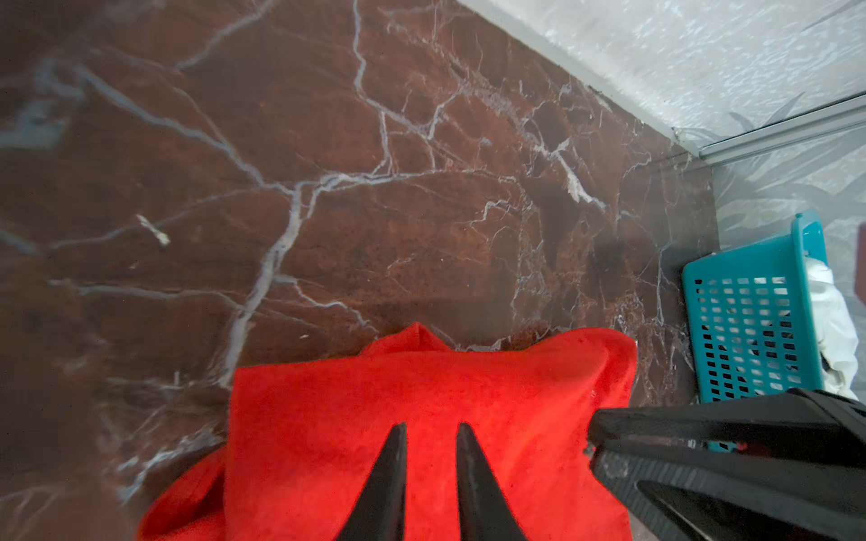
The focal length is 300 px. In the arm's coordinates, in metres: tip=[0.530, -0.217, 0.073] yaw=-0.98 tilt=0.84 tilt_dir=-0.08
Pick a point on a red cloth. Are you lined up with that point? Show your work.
Red cloth: pixel (314, 418)
Going straight down, the gripper lands at: (384, 418)
Error right in the picture ≈ -0.026 m
Error up in the picture ≈ 0.004 m
Picture right, in the arm's axes = (cos(yaw), sin(yaw)) = (cos(-0.98), sin(-0.98)) = (0.557, -0.830)
Picture up, in the arm's axes = (-sin(yaw), cos(yaw)) = (0.830, 0.557)
Move = error right × picture right + error up × picture up = -0.026 × (0.557, -0.830) + 0.004 × (0.830, 0.557) = (-0.011, 0.024) m
Goal = tip + move = (0.530, -0.217) + (-0.011, 0.024) = (0.519, -0.193) m
Length of the move = √((-0.011)² + 0.024²) = 0.026 m
Lined up (within 0.02 m)? 0.026 ≥ 0.02, so no
